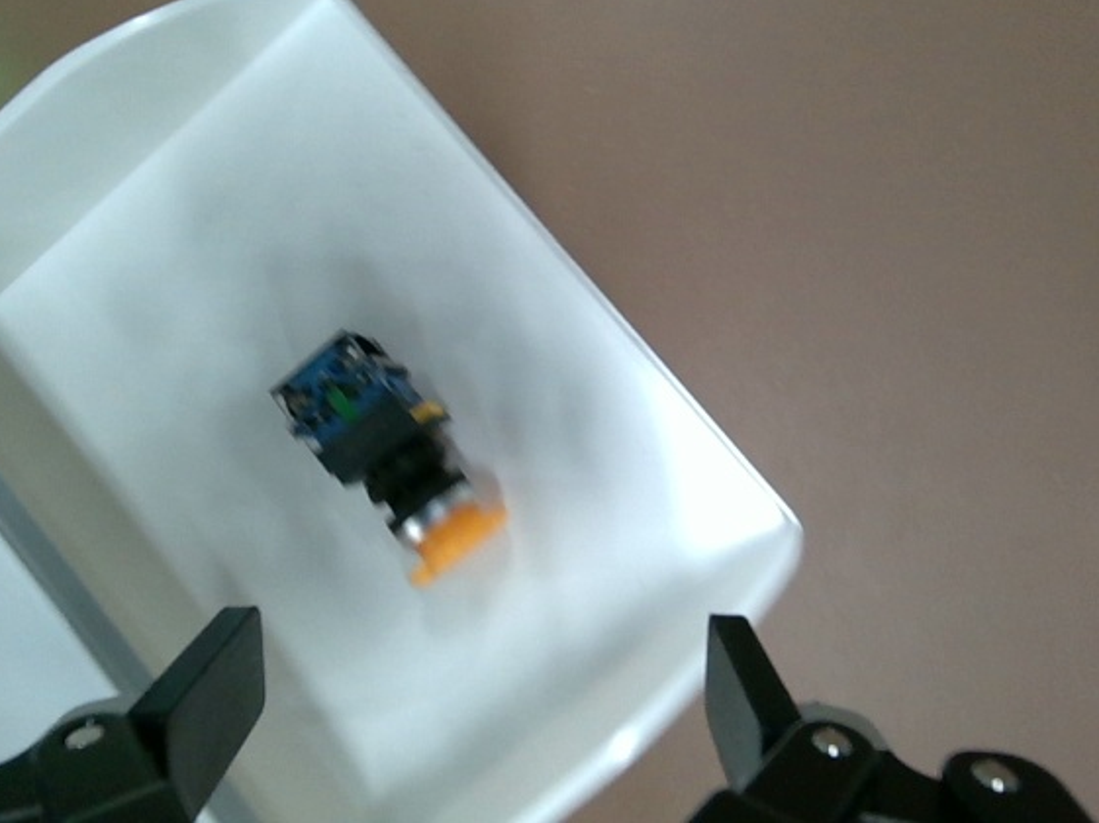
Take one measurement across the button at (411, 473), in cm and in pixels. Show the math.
True size ≈ 8.4 cm
Endpoints: (314, 352), (472, 549)
Size in pixels = √((472 - 314)² + (549 - 352)²) = 253 px
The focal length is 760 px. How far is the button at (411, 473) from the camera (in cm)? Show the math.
Distance from the camera = focal length · true size / size in pixels = 760 · 8.4 / 253 = 25.2 cm
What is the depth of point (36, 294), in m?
0.30
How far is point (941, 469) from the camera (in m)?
0.40
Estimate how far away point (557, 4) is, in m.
0.44
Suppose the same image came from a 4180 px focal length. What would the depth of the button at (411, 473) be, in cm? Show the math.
Distance from the camera = focal length · true size / size in pixels = 4180 · 8.4 / 253 = 138.8 cm
